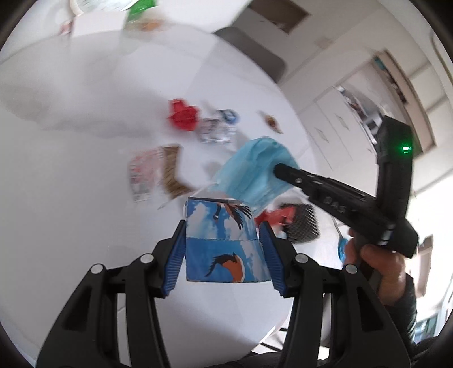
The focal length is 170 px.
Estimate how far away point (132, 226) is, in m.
0.213
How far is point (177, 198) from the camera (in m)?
0.266
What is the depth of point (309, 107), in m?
1.710
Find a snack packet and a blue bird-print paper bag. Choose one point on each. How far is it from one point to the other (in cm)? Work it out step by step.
Snack packet: at (156, 173), depth ≈ 26.2 cm
Blue bird-print paper bag: at (224, 246), depth ≈ 10.2 cm
Difference in the image plane ≈ 12.1 cm
Depth difference = 26.2 - 10.2 = 16.0 cm
Total distance = sqrt(difference in the image plane^2 + depth difference^2) = sqrt(12.1^2 + 16.0^2) = 20.1 cm
